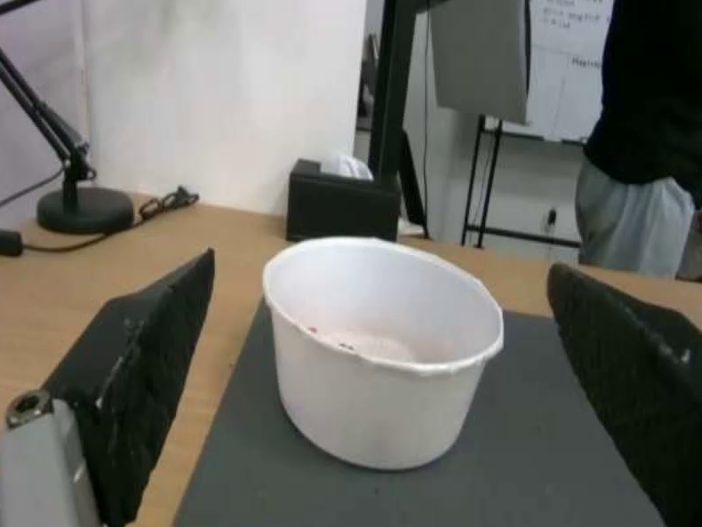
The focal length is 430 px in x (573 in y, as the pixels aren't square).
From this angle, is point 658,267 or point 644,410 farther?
point 658,267

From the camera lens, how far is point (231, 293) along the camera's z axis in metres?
0.579

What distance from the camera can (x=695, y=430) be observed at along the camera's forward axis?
0.261ft

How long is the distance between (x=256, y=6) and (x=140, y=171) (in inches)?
12.91

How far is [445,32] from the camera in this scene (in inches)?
72.59

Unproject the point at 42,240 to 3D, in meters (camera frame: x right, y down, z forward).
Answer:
(-0.456, -0.026, 0.627)

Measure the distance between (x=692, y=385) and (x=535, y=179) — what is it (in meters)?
3.075

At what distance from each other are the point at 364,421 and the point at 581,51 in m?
2.861

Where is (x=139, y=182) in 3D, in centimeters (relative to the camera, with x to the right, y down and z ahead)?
(-41.8, -12.0, 85.0)

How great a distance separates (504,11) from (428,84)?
1.144 meters

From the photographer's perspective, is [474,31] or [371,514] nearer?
[371,514]

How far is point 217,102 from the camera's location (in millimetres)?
816

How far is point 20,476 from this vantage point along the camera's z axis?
0.205 feet

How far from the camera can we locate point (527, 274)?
2.557 feet

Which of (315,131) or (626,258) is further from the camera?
(626,258)

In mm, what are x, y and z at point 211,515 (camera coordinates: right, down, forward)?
(-101, 136, 304)

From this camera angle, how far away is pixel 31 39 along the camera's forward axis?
76.3 centimetres

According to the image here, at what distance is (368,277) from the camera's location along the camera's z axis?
0.504 meters

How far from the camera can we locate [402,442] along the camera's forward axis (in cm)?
33.9

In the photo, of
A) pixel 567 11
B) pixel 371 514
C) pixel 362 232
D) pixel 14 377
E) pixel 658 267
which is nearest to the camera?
pixel 371 514

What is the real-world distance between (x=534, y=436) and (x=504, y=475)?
2.55 inches

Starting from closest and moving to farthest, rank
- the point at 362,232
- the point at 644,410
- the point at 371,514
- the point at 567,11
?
1. the point at 644,410
2. the point at 371,514
3. the point at 362,232
4. the point at 567,11

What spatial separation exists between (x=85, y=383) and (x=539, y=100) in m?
2.972
